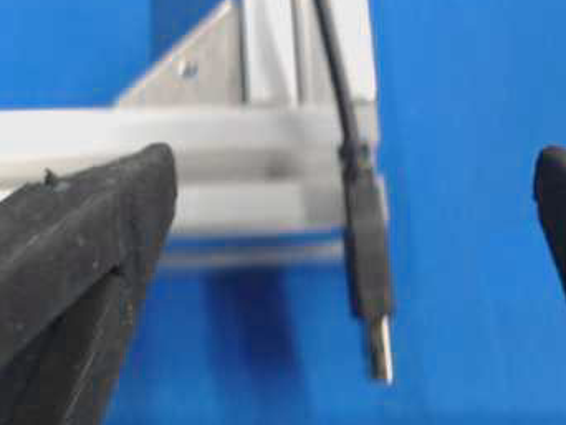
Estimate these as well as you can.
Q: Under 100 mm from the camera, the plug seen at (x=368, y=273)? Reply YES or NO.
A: NO.
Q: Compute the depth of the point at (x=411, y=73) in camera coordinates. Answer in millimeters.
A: 270 mm.
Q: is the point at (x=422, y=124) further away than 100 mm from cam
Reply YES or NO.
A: YES.
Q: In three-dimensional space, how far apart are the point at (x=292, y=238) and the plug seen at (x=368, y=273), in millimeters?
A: 34 mm.
